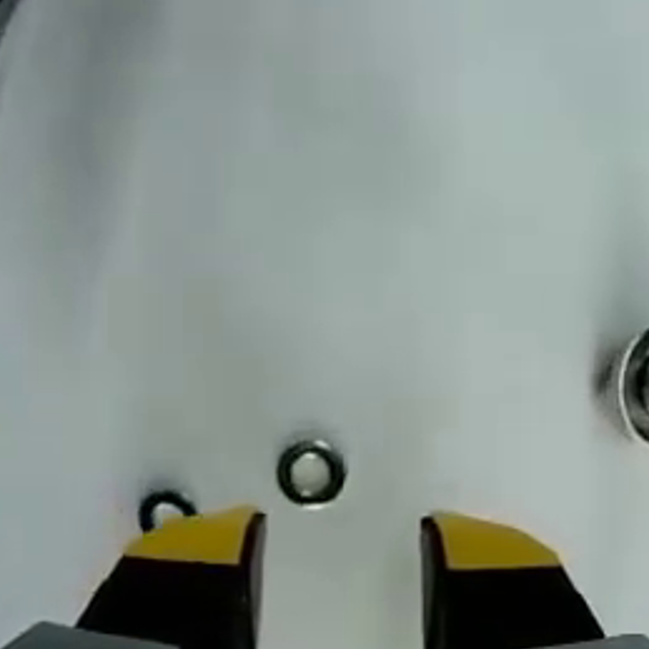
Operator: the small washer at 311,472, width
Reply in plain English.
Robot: Side to side, the width of the small washer at 311,472 is about 1.9 cm.
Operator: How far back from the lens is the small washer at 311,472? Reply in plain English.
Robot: The estimated depth of the small washer at 311,472 from the camera is 14.2 cm.
